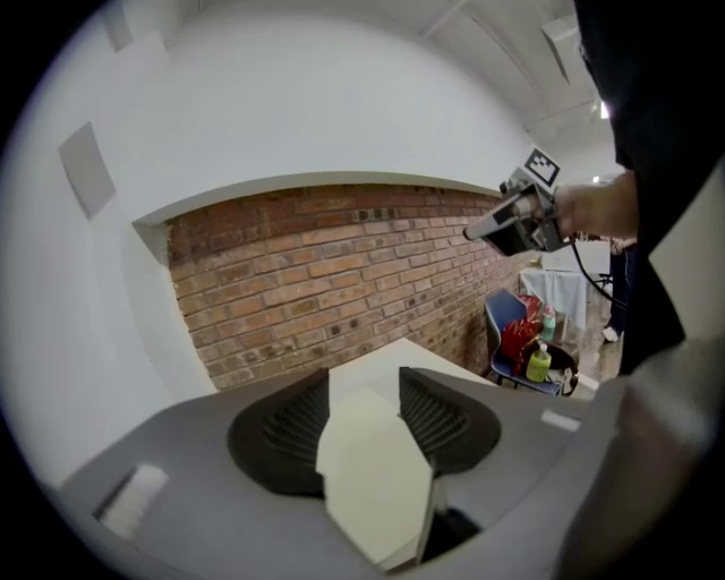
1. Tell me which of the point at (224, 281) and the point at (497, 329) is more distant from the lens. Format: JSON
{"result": "point at (497, 329)"}
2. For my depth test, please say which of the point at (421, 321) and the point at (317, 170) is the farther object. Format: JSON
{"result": "point at (421, 321)"}
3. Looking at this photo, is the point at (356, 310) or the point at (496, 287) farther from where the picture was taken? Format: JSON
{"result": "point at (496, 287)"}
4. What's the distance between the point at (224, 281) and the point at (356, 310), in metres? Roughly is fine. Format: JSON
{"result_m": 0.49}
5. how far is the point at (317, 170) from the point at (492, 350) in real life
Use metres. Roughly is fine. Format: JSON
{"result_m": 1.11}
